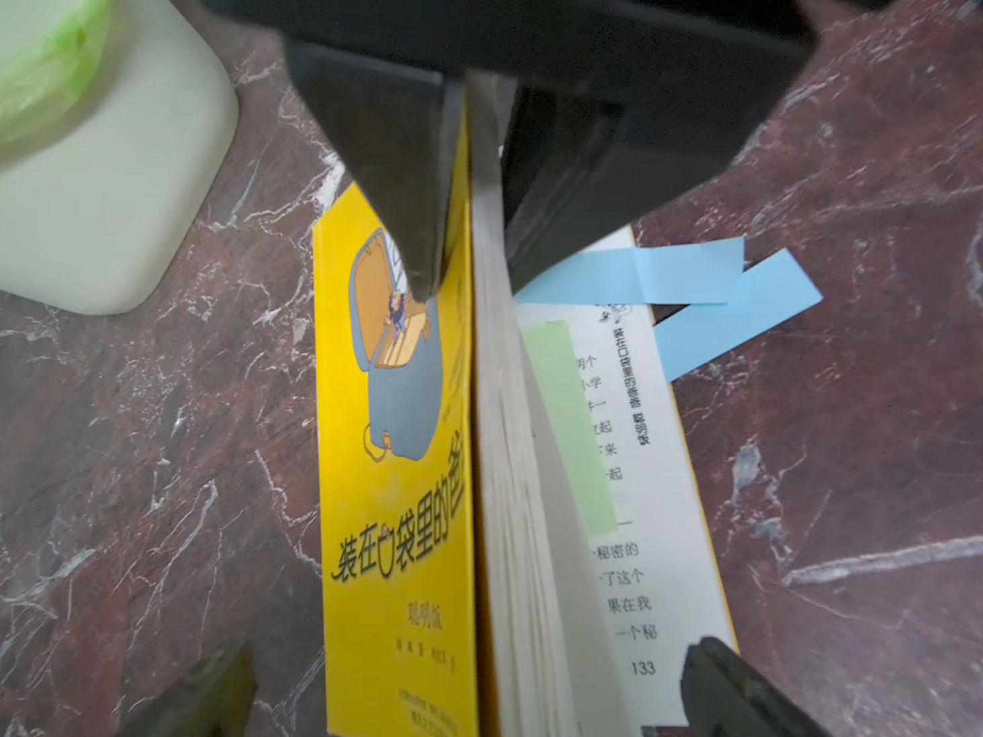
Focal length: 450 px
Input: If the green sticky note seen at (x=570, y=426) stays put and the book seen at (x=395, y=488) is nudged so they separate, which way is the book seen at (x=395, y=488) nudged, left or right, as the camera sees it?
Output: left
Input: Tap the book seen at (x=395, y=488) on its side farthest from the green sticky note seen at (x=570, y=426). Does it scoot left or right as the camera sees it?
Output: right
